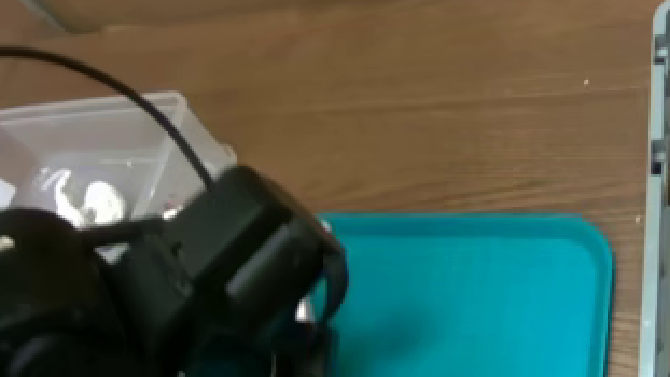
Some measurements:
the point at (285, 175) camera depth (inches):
29.6
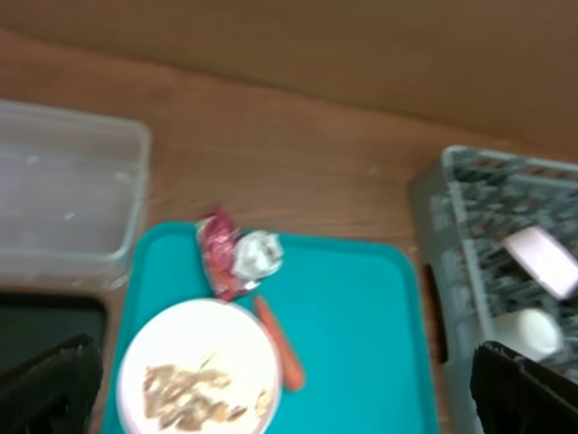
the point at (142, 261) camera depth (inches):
20.5
